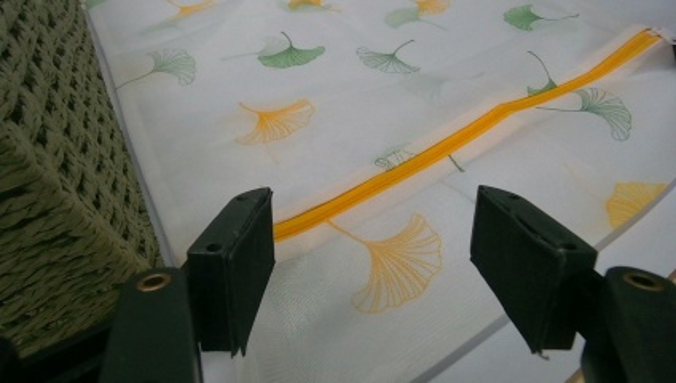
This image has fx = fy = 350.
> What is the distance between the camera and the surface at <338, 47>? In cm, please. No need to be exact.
29 centimetres
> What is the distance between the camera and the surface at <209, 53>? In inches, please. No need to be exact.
11 inches
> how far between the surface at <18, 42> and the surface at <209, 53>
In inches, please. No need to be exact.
7 inches
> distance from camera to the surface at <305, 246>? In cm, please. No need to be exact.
16 centimetres
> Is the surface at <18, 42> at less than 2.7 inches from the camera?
No
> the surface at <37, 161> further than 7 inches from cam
No
